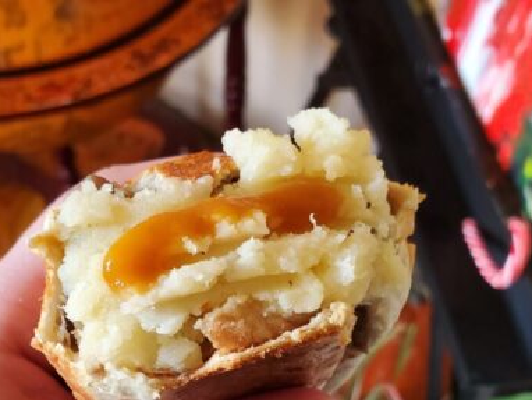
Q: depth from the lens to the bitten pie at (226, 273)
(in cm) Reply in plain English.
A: In camera coordinates, the bitten pie at (226, 273) has a depth of 26.0 centimetres.
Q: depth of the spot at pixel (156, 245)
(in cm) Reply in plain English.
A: In camera coordinates, the spot at pixel (156, 245) has a depth of 25.6 centimetres.
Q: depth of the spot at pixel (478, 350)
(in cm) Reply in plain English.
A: In camera coordinates, the spot at pixel (478, 350) has a depth of 37.8 centimetres.
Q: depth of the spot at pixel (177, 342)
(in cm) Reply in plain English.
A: In camera coordinates, the spot at pixel (177, 342) has a depth of 26.0 centimetres.
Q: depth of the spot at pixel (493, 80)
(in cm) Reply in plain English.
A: In camera coordinates, the spot at pixel (493, 80) has a depth of 38.6 centimetres.
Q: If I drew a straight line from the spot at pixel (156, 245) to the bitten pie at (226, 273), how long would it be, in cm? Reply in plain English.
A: As the crow flies, the spot at pixel (156, 245) to the bitten pie at (226, 273) is 1.5 centimetres.
